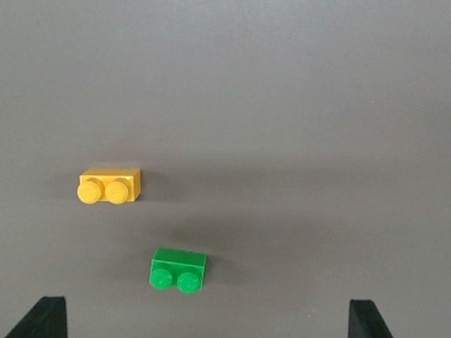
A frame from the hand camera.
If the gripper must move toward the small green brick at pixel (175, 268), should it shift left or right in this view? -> Left
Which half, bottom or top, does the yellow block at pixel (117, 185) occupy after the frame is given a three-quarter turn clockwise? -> Bottom
